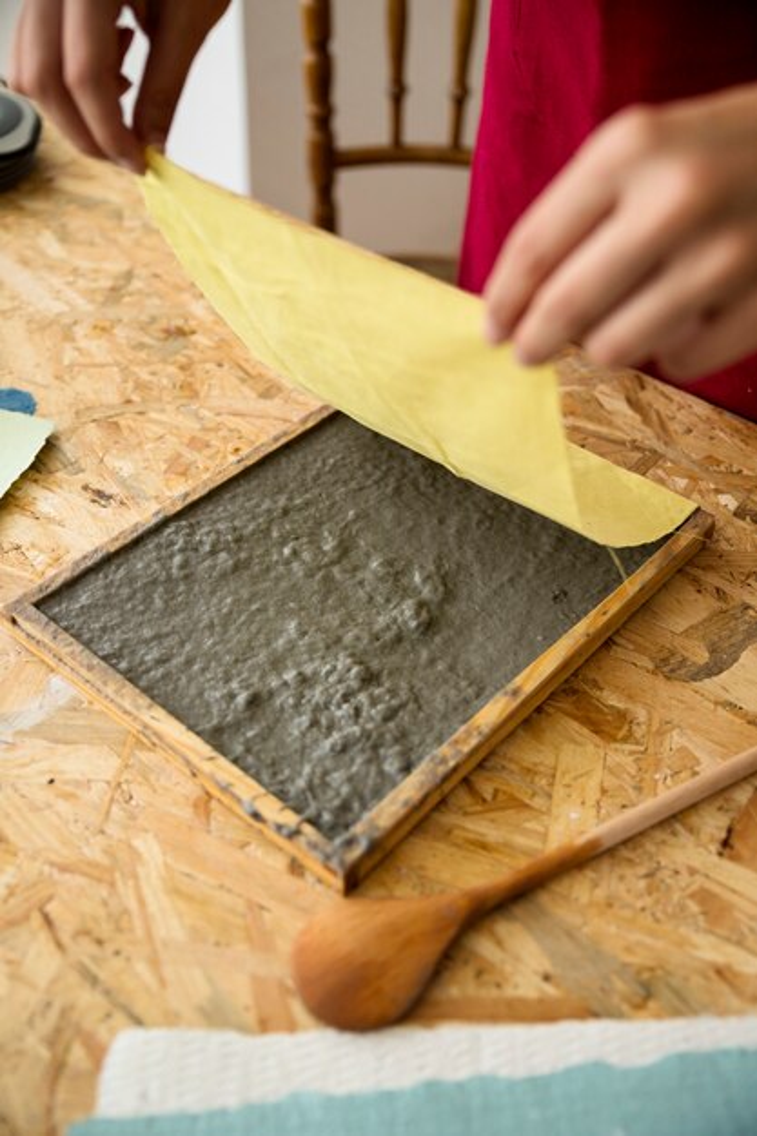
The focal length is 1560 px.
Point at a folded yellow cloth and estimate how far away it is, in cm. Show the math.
Pixel: (400, 354)
Opposite edges: (144, 186), (661, 534)
Apparent size = √((661 - 144)² + (534 - 186)²) = 623 px
Actual size ≈ 25.0 cm
Depth = focal length · actual size / apparent size = 1560 · 25.0 / 623 = 62.6 cm
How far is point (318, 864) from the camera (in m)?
0.556
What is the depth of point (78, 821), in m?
0.576
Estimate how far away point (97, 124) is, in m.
0.640
